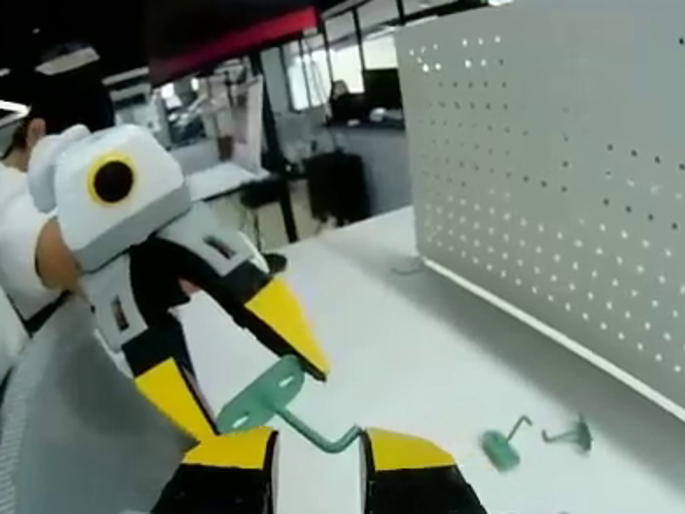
the plate seen at <261, 393> range from camera (mm):
133
more distant of the table seen at <452, 348> / pixel <223, 304>:
table seen at <452, 348>
pixel <582, 385> depth estimate (mm):
317
deeper object, pixel <60, 202> vs pixel <218, 221>:
pixel <218, 221>
distance the table seen at <452, 348> to the plate seen at <261, 393> (mm):
327
depth reading for pixel <275, 151> (mm):
1032
